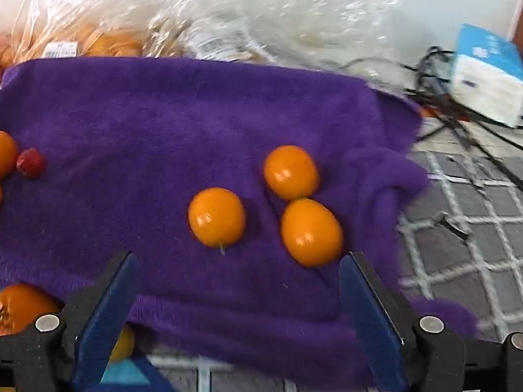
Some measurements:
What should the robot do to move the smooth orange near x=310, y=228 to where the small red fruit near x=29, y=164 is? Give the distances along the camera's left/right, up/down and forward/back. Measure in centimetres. Left: 19.0 cm; up: 3.4 cm; forward: 4.5 cm.
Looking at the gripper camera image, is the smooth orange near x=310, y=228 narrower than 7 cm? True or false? True.
